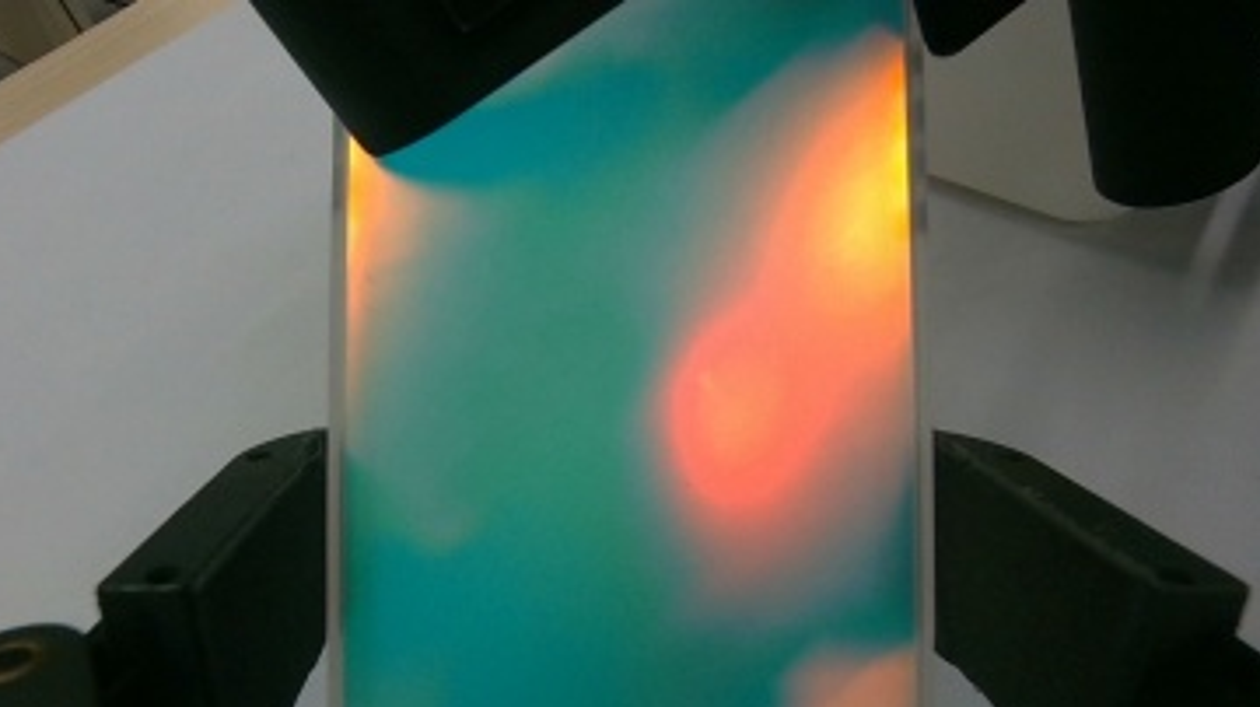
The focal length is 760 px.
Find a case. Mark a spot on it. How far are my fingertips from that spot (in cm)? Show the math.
Where the fingertips would meet: pixel (629, 463), depth ≈ 11.2 cm
Case: pixel (624, 456), depth ≈ 7.7 cm
Forward = object depth − fingertip depth = 7.7 − 11.2 = -3.5 cm
Right of the fingertips ≈ -0.4 cm
Down from the fingertips ≈ -0.3 cm
Distance = √(forward² + right² + down²) = √((-3.5)² + (-0.4)² + (-0.3)²) = 3.5 cm
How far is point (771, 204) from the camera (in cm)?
7.9
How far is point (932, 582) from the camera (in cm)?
8.0
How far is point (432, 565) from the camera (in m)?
0.078
